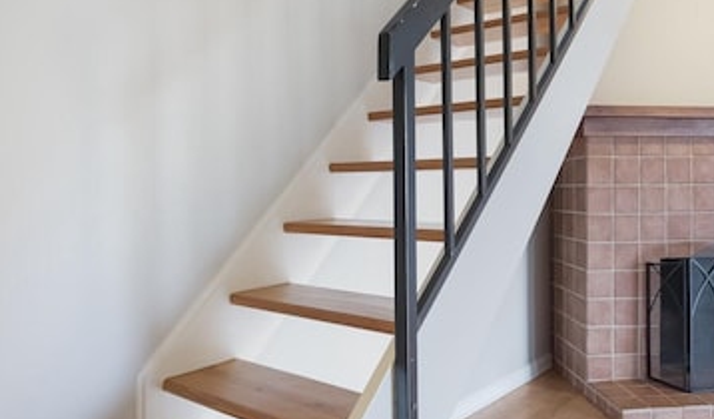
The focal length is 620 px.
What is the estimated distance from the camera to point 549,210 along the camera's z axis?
3.52 meters

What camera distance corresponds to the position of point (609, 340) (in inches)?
120

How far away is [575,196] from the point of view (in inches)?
124

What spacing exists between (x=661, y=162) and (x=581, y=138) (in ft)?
1.42

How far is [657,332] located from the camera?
9.91ft

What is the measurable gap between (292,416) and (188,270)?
637mm

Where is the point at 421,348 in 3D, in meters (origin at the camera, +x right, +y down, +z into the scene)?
(0.15, 0.30, 1.35)

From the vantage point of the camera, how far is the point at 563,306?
3353 millimetres

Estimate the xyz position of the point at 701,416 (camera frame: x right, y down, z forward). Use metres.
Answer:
(1.55, 0.93, 2.64)

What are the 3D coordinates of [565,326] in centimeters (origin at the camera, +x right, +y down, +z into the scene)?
(116, 65, 334)

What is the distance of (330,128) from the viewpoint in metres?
2.35

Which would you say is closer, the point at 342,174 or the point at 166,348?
the point at 166,348

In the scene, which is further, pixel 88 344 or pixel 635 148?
pixel 635 148

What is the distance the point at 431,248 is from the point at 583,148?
157 cm

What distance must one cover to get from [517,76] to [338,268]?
3.32ft

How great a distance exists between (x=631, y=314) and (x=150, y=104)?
8.13ft

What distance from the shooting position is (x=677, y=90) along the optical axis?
10.9 ft

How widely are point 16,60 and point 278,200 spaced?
33.7 inches

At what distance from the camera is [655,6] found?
334 centimetres

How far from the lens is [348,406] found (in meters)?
1.56

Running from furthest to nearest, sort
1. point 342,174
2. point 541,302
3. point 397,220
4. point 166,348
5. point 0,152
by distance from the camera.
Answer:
1. point 541,302
2. point 342,174
3. point 166,348
4. point 0,152
5. point 397,220

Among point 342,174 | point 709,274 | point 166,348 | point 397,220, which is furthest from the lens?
point 709,274
